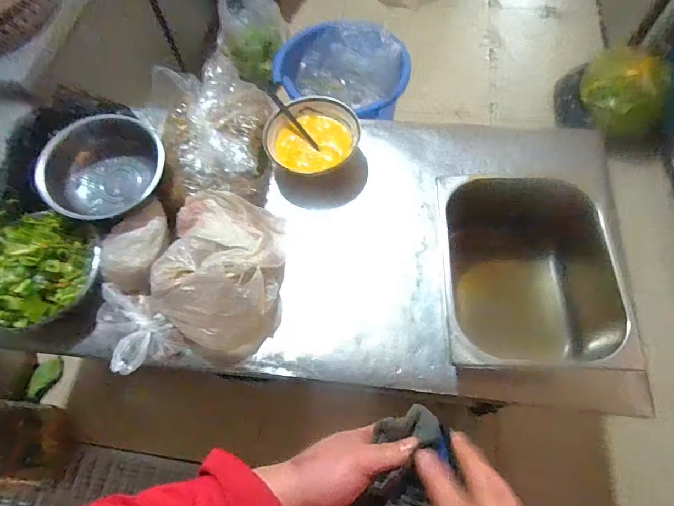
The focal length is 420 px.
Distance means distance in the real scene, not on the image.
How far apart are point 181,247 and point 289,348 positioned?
10.57 inches

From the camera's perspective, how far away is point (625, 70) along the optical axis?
5.283ft

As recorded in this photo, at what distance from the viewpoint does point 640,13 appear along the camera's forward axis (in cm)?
183.9

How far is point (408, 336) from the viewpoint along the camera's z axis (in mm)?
733

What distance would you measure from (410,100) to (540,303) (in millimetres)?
1570

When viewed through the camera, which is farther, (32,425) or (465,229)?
(32,425)

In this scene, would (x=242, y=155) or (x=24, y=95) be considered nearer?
(x=242, y=155)

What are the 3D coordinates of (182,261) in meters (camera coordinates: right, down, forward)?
(-0.275, 0.015, 0.745)

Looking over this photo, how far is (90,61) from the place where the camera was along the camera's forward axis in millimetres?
1584

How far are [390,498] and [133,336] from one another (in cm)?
52.4

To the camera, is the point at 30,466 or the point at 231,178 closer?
the point at 231,178

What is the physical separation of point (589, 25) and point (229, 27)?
5.849 feet

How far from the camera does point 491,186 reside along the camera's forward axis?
0.793 metres

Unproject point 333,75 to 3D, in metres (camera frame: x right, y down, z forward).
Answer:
(-0.011, -0.663, 1.563)

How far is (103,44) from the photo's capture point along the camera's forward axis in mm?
1615

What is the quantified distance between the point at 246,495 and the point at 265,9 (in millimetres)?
2027

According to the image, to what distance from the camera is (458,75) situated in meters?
2.023

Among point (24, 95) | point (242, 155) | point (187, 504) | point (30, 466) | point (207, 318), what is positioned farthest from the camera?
point (30, 466)

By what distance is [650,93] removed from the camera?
1590 millimetres

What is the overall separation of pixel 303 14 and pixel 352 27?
1.219 metres

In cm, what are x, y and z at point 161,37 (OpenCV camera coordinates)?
(-75.3, -92.2, 179.2)

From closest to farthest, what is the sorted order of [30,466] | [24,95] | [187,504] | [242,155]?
[187,504] < [242,155] < [24,95] < [30,466]

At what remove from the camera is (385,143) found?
92.7 centimetres
